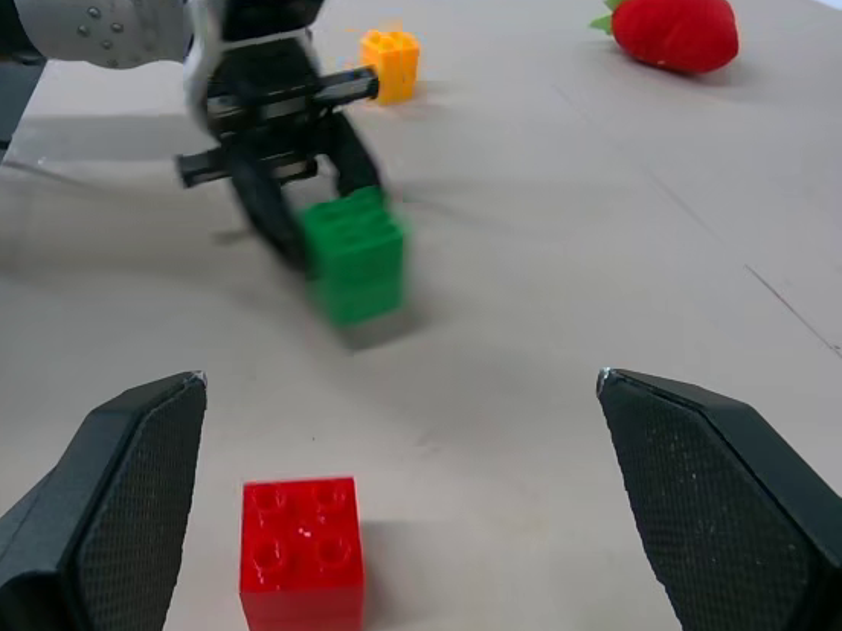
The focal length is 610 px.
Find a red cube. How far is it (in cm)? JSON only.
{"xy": [304, 558], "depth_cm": 14.7}
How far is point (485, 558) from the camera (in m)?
0.183
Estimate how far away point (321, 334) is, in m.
0.254
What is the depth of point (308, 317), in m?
0.261
